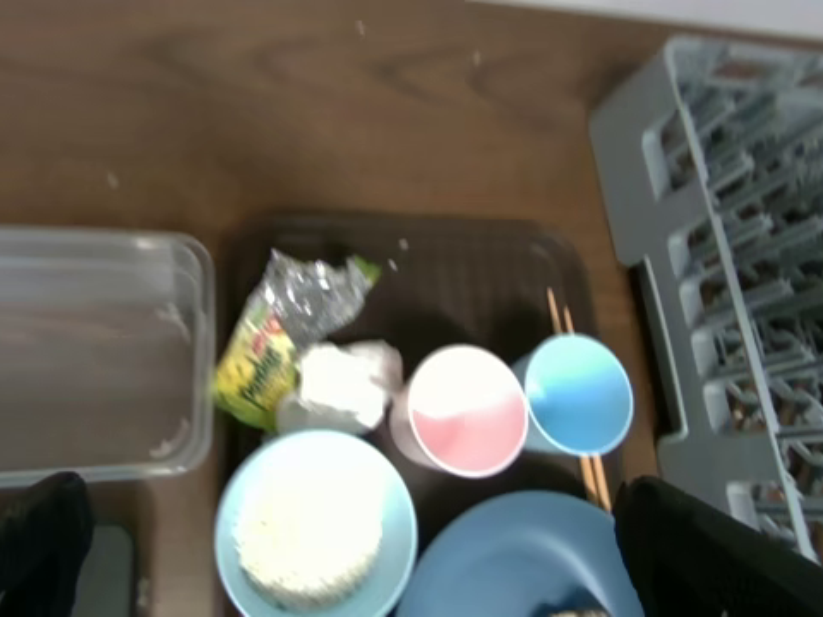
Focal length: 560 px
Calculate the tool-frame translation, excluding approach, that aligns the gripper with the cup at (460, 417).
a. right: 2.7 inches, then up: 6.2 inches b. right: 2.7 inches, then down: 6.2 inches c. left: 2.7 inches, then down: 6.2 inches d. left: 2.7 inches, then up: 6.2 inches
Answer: b.
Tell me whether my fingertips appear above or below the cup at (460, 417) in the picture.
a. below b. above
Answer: a.
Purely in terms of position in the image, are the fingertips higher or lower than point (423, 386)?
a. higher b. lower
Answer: b.
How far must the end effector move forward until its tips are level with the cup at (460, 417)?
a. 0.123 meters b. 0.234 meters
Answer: b.
